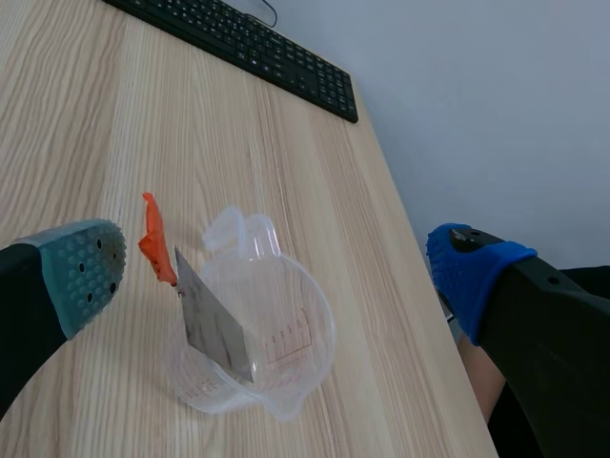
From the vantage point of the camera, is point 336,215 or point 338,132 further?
point 338,132

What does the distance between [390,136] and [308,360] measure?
1.941 ft

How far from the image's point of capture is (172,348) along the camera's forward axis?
0.248 metres

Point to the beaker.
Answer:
(272, 334)

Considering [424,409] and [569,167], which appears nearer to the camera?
[424,409]

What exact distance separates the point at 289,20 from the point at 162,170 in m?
0.519

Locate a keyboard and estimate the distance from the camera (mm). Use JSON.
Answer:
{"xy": [239, 43], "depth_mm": 507}

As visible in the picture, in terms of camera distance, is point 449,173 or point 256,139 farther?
point 449,173

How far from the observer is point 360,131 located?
610 mm

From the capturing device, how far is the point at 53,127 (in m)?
0.295

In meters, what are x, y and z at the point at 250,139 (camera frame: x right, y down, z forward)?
(-0.070, -0.101, 0.433)

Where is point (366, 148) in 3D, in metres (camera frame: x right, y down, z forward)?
(0.088, -0.124, 0.590)

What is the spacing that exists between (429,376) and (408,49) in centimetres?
53.8

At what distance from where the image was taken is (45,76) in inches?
12.38

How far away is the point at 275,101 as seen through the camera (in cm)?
50.8

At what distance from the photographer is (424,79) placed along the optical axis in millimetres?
663

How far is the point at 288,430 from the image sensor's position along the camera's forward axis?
275 millimetres

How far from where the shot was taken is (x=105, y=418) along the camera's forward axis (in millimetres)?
215

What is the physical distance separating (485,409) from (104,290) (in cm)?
59.3
